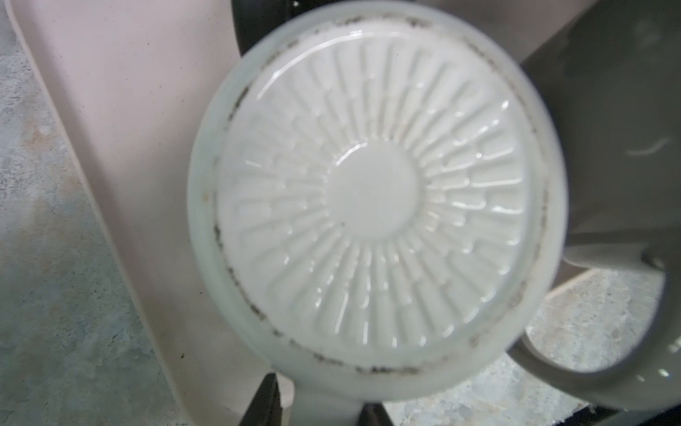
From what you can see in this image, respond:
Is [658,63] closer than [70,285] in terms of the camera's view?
Yes

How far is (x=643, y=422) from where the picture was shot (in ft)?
0.52

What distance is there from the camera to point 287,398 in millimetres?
129

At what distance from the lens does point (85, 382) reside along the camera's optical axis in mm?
146

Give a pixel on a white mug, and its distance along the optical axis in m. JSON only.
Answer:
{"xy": [374, 198], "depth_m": 0.077}

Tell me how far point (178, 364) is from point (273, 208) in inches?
4.73

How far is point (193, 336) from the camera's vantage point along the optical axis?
14.7cm

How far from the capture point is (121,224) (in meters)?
0.15

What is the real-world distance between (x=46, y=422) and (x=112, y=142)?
0.463ft

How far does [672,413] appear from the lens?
0.526 ft

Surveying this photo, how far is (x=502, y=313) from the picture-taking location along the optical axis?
0.07 meters

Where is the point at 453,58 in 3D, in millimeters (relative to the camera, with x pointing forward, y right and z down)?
(74, 26, -34)

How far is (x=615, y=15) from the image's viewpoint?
0.07 metres

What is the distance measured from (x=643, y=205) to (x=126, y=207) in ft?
0.64

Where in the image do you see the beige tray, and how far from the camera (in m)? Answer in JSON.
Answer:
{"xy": [112, 77], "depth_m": 0.152}

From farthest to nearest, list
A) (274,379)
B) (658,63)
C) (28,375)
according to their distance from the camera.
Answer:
(28,375) > (274,379) > (658,63)

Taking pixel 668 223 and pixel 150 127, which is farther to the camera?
pixel 150 127

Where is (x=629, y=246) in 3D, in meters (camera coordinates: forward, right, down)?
(0.084, 0.073, 0.008)
